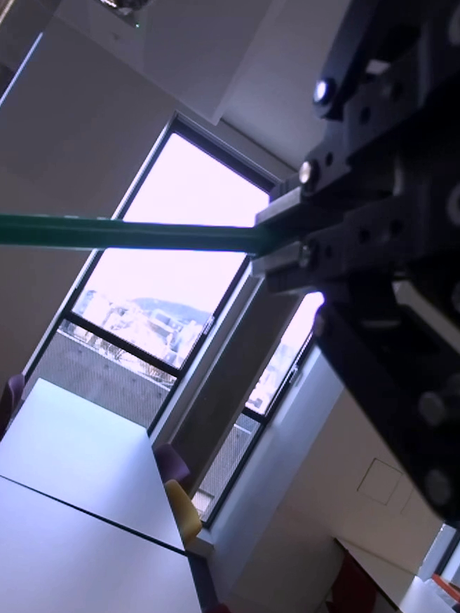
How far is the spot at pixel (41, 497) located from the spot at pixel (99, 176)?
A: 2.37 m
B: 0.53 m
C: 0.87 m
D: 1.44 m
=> A: 2.37 m
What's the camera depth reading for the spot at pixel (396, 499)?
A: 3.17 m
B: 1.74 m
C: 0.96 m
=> A: 3.17 m
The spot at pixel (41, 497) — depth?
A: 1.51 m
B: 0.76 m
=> A: 1.51 m
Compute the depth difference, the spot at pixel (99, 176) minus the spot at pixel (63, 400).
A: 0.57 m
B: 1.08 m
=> A: 0.57 m
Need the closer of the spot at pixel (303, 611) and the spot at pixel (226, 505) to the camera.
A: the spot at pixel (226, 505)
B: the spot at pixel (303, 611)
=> B: the spot at pixel (303, 611)
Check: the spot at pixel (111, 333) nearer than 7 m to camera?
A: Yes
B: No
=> A: Yes
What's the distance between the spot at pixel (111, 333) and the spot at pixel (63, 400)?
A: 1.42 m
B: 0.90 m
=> B: 0.90 m
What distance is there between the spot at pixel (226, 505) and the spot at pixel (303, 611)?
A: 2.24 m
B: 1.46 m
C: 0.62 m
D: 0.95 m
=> D: 0.95 m
